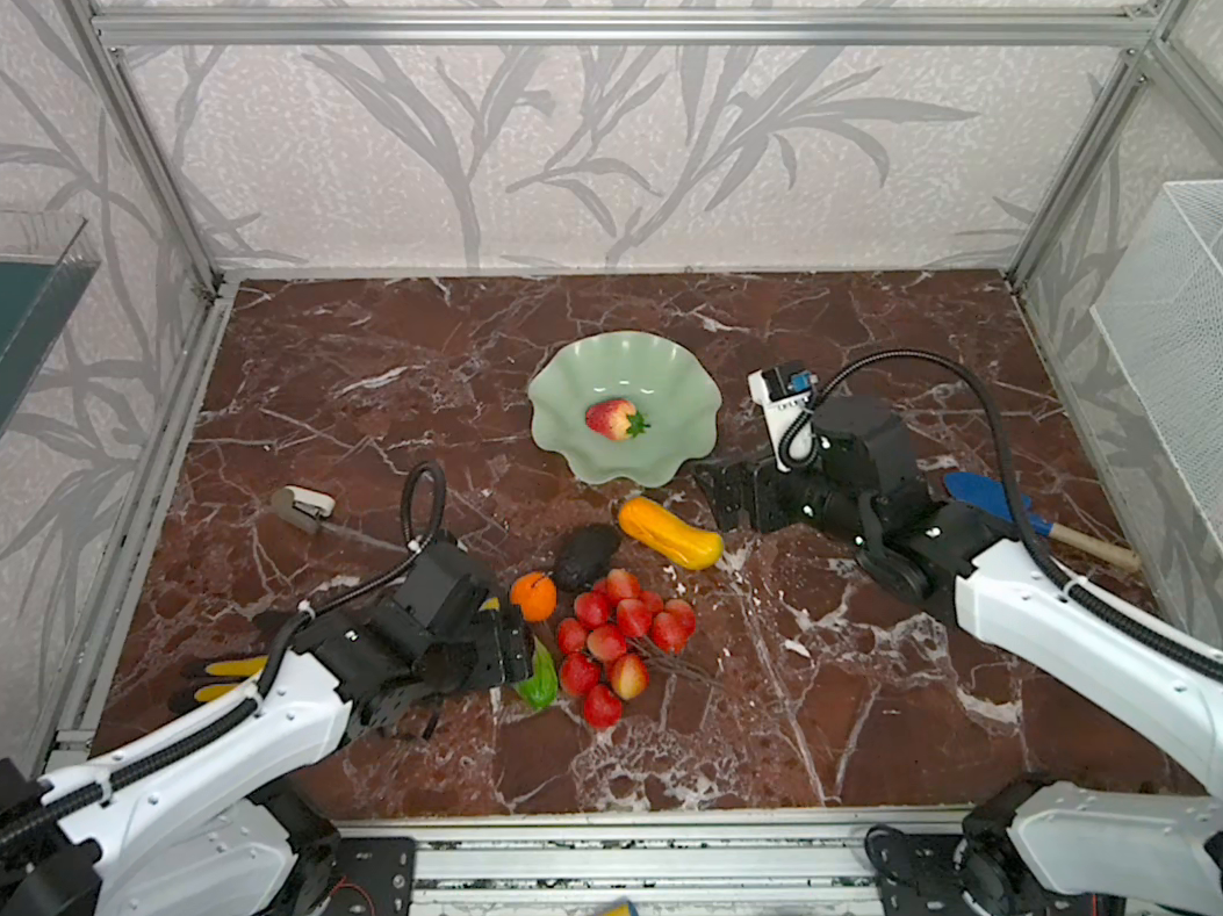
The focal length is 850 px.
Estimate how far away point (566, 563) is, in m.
0.914
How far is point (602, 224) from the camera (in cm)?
122.2
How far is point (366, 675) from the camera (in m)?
0.591
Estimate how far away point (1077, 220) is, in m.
1.163
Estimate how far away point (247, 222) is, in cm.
120.6
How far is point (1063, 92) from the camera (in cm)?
106.3
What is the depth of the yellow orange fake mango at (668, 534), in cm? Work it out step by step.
Opposite edges: (618, 511), (718, 557)
Physical size ≈ 11.9 cm
Size in pixels = √((718 - 618)² + (557 - 511)²) = 110 px
Distance = focal length · physical size / size in pixels = 850 · 11.9 / 110 = 92.0 cm
